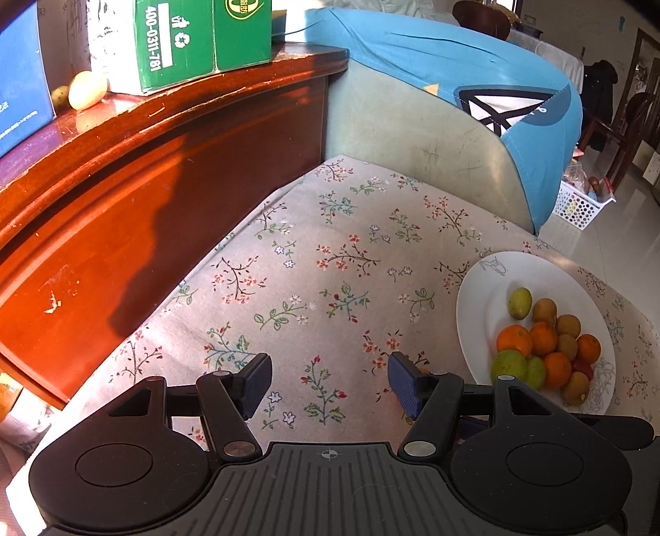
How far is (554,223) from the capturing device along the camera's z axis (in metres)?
1.006

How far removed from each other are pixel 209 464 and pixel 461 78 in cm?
38.5

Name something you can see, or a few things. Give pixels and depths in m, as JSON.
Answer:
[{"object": "floral cloth", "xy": [331, 256], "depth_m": 0.301}, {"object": "chair", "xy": [412, 135], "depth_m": 0.350}, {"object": "green box", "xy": [185, 42], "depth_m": 0.140}]

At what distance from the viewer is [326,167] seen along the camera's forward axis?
1.292 ft

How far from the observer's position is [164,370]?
215mm

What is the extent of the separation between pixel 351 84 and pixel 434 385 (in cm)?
38.2

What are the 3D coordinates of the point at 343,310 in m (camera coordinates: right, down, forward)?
(0.011, 0.022, 0.265)

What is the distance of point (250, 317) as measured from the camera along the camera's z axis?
10.00 inches

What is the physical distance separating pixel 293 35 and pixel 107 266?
375 mm

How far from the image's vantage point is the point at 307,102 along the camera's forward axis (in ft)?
1.055

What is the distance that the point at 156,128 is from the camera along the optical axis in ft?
0.539

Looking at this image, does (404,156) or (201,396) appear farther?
(404,156)

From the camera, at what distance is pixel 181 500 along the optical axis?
0.131 feet

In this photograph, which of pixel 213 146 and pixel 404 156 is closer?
pixel 213 146

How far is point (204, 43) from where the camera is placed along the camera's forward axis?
0.491 feet

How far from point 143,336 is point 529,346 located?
1.077 feet

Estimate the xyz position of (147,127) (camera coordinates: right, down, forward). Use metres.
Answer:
(-0.121, -0.104, 0.157)

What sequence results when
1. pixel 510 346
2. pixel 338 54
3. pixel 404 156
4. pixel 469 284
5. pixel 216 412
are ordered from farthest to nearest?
pixel 404 156 > pixel 338 54 > pixel 469 284 > pixel 510 346 > pixel 216 412
